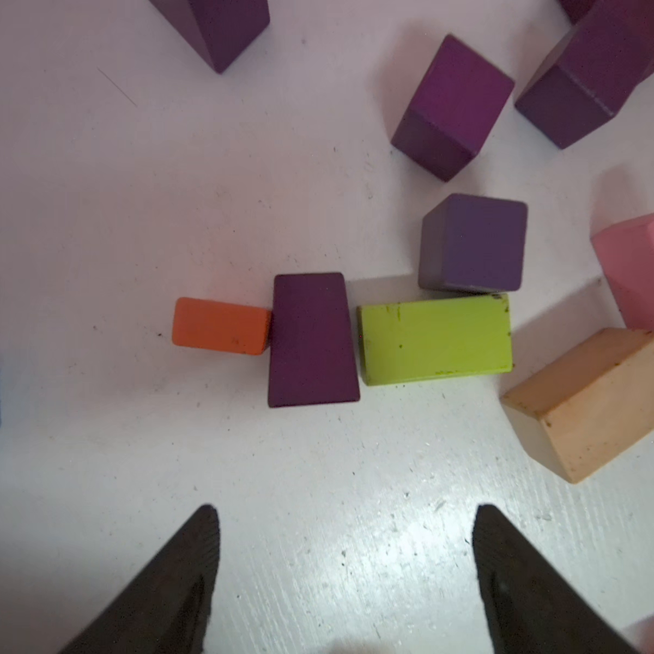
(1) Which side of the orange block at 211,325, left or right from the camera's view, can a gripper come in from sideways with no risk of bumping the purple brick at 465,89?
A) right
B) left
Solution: B
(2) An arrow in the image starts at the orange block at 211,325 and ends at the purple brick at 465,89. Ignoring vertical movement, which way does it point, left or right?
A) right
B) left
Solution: A
